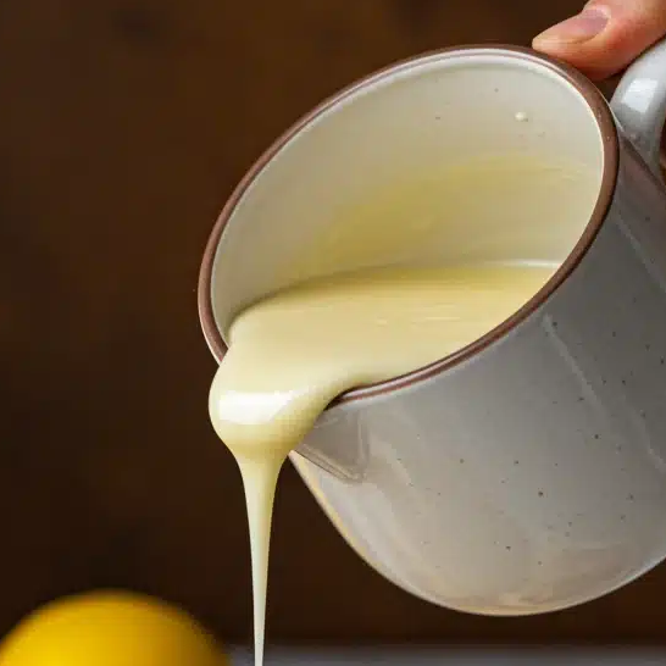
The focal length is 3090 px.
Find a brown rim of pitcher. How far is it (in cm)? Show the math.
Pixel: (512, 318)
Edges: (196, 303), (616, 131)
Size in pixels = √((616 − 196)² + (303 − 131)²) = 454 px
Real size ≈ 7.8 cm
Depth = focal length × real size ÷ size in pixels = 3090 × 7.8 ÷ 454 = 53.1 cm
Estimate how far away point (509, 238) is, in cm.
58.1
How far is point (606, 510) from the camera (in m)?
0.546
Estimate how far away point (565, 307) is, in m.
0.519
